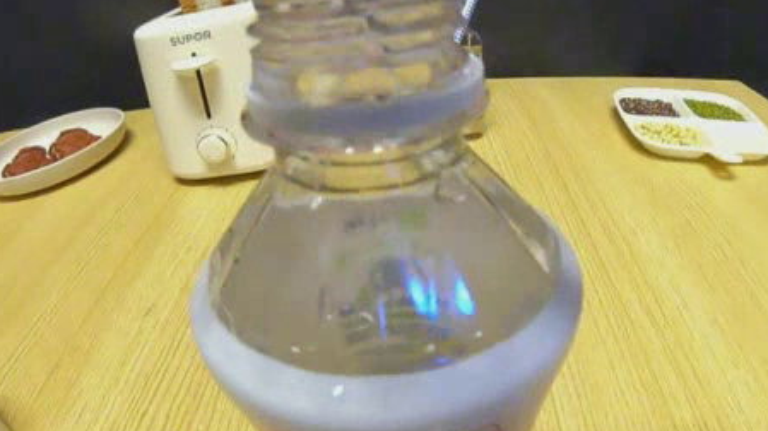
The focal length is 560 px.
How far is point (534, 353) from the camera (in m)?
0.076
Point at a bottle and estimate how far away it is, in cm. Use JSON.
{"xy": [389, 284], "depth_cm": 7.2}
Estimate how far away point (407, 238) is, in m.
0.074
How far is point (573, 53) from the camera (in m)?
0.628
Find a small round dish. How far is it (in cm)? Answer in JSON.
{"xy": [100, 118], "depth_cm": 57.7}
